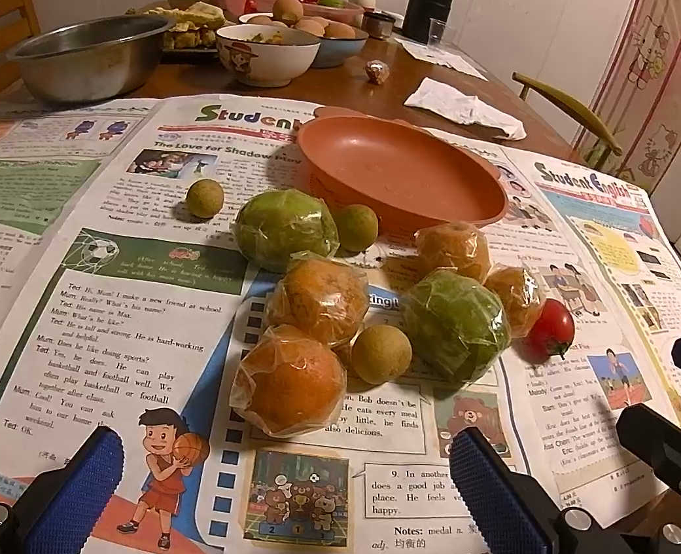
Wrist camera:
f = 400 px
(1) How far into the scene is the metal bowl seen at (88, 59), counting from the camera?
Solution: 27.7 centimeters
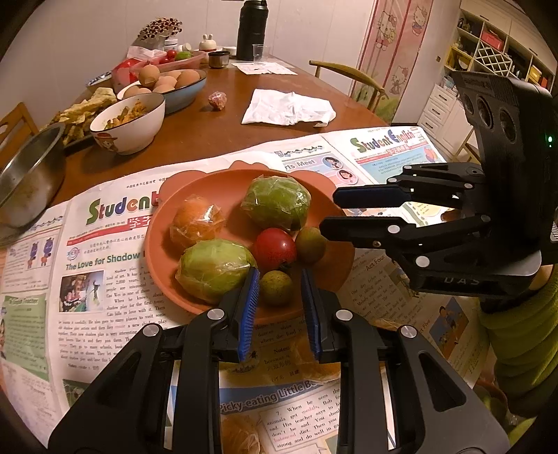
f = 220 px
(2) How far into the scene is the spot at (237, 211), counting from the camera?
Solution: 18.9 centimeters
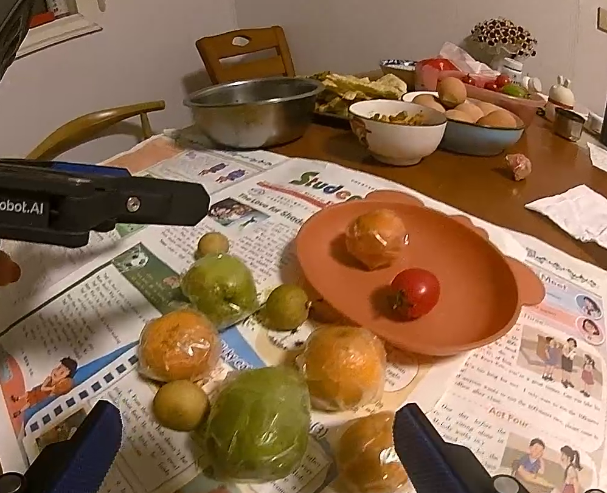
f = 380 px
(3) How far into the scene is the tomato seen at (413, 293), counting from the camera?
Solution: 20.6 centimeters
